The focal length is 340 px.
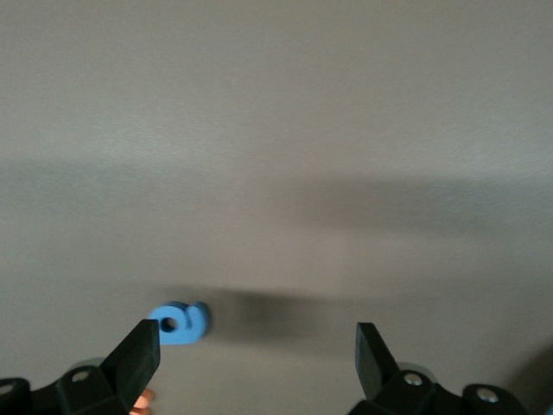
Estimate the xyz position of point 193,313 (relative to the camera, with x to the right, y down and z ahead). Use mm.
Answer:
(-51, 61, 199)

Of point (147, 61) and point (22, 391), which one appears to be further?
point (147, 61)

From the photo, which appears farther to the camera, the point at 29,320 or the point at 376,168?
the point at 29,320

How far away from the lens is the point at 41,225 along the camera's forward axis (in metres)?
0.204

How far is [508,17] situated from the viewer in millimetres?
178

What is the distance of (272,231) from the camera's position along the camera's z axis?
19.7 centimetres

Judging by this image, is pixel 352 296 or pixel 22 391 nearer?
pixel 22 391

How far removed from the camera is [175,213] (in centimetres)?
19.9

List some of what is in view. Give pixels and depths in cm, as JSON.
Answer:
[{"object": "small blue letter", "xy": [180, 322], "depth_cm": 19.9}]

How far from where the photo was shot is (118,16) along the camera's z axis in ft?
0.619

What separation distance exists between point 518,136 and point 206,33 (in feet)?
0.600

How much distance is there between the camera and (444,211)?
0.623 ft

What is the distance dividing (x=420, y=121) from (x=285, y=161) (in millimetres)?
78

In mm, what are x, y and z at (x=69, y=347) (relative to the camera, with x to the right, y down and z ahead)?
(-134, 87, 212)

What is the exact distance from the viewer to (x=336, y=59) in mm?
185

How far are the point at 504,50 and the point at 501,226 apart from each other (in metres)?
0.096

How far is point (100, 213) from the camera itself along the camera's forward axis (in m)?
0.201

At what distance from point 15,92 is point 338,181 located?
0.197 metres
